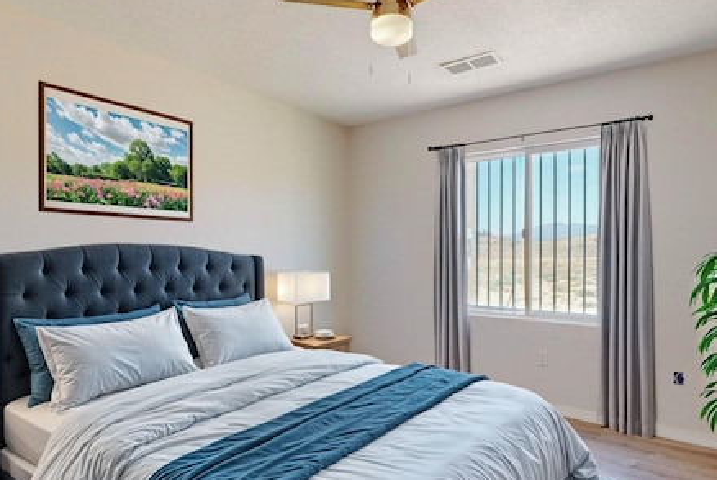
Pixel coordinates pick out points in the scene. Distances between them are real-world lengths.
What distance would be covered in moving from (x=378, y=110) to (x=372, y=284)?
5.53 feet

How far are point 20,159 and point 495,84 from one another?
3238 millimetres

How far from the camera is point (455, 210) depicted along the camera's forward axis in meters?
4.34

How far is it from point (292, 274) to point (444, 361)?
1.56 m

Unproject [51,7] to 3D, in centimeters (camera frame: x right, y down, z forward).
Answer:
(-166, -126, 279)

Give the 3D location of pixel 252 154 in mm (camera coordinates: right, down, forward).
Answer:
(-870, -703, 4168)

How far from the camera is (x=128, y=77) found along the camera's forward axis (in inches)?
131

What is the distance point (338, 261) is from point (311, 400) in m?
2.77

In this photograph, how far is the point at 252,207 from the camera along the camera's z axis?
13.6 ft

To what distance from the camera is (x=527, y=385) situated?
13.2 ft

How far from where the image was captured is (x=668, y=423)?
337 centimetres

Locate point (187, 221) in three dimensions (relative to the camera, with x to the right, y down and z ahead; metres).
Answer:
(-1.24, -0.13, 3.66)

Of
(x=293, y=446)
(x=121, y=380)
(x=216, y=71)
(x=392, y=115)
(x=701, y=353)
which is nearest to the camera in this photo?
(x=293, y=446)

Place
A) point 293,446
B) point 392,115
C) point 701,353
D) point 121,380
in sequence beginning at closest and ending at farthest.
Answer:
1. point 293,446
2. point 121,380
3. point 701,353
4. point 392,115

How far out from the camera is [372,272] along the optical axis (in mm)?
4981

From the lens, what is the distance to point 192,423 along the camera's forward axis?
203cm

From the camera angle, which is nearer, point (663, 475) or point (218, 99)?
point (663, 475)

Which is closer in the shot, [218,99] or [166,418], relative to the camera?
[166,418]

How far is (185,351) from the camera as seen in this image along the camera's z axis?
2906mm

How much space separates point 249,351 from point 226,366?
39 centimetres

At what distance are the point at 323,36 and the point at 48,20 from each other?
1.56m

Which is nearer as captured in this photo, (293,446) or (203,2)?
(293,446)

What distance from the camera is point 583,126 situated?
374cm
